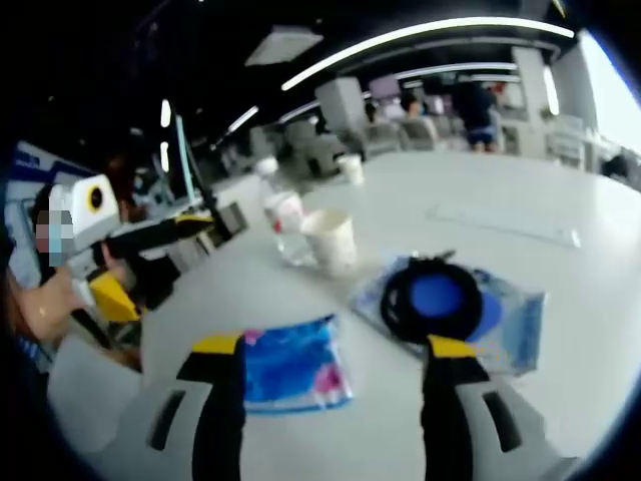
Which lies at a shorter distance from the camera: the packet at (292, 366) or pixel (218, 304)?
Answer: The packet at (292, 366).
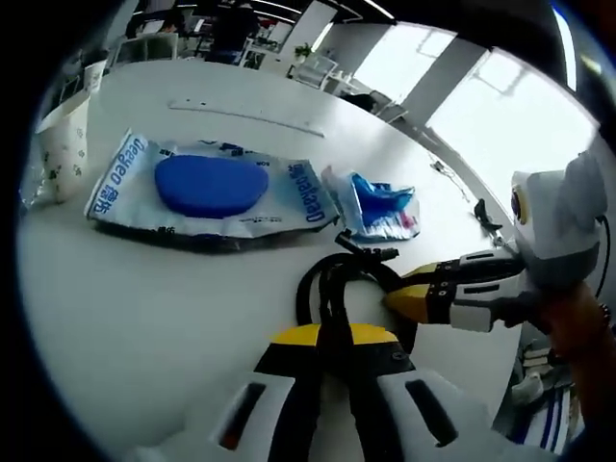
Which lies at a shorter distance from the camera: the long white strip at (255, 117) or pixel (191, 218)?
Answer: Pixel (191, 218).
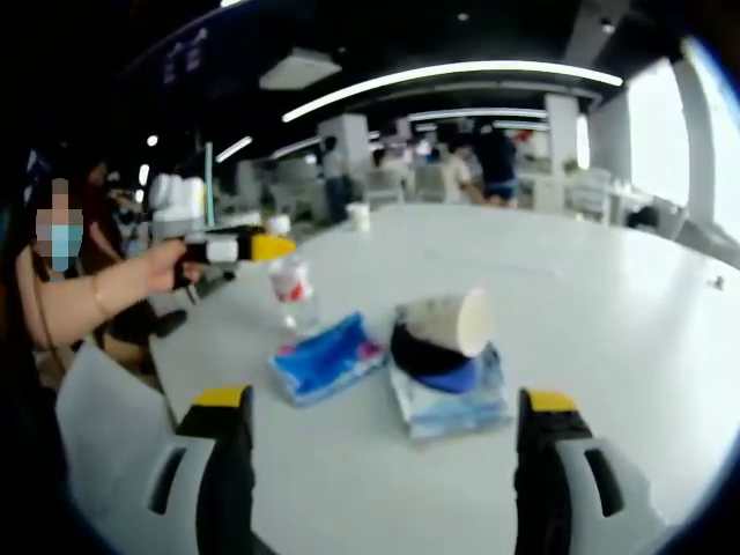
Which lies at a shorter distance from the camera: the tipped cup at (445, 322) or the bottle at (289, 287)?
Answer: The tipped cup.
